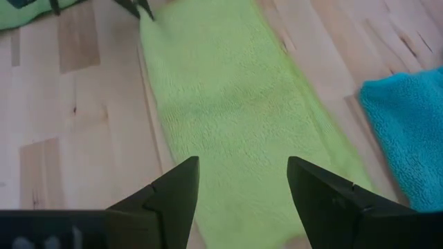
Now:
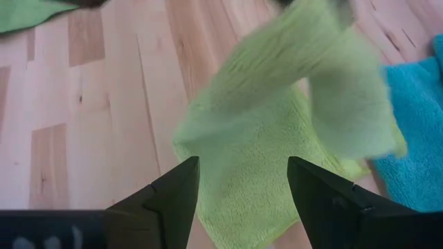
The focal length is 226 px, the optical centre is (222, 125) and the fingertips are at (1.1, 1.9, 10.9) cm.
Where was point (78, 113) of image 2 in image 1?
[72, 126]
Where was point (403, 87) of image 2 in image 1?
[426, 98]
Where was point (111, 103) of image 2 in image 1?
[109, 113]
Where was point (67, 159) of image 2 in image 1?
[61, 177]
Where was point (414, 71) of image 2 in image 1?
[434, 79]
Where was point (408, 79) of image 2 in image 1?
[430, 87]
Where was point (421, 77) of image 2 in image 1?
[441, 84]
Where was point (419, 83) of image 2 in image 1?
[440, 91]
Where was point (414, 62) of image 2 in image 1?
[432, 69]
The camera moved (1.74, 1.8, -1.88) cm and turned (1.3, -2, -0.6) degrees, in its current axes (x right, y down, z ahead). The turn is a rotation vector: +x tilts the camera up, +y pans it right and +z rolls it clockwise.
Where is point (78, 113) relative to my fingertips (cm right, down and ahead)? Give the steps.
In image 1: (72, 126)
Lens distortion: small
Corrected for the turn = (72, 126) rotated by (-1.3, 2, 0.6) degrees = (83, 130)
Parallax in y = 130 - 113 = 17 px
Pixels from centre = 130 - 125 = 5 px
Depth = (focal length × move down - pixels from centre × move ahead) / parallax = (226 × 1.8 - 5 × (-1.88)) / 17 = (406.8 - (-9.4)) / 17 = 416.2 / 17 = 24.5 cm
Right of the camera ≈ -15.8 cm
Down from the camera ≈ -1.3 cm
From the fingertips = (right, down, depth) - fingertips = (-15.8, -1.3, 24.5) - (1.1, 1.9, 10.9) = (-16.9, -3.2, 13.6) cm
Would closing now pinch that exact spot? no
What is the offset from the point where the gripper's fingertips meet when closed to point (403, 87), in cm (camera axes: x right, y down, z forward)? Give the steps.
In image 1: (426, 98)
Lens distortion: small
Corrected for the turn = (426, 98) rotated by (-1.3, 2, 0.6) degrees = (441, 105)
Parallax in x = 441 - 403 = 38 px
Pixels from centre = 441 - 222 = 219 px
Depth = (focal length × move right - pixels from centre × move ahead) / parallax = (226 × 1.74 - 219 × (-1.88)) / 38 = (393.24 - (-411.72)) / 38 = 804.96 / 38 = 21.2 cm
Right of the camera ≈ 17.2 cm
Down from the camera ≈ -3.7 cm
From the fingertips = (right, down, depth) - fingertips = (17.2, -3.7, 21.2) - (1.1, 1.9, 10.9) = (16.1, -5.6, 10.3) cm
Would closing now pinch that exact spot? no
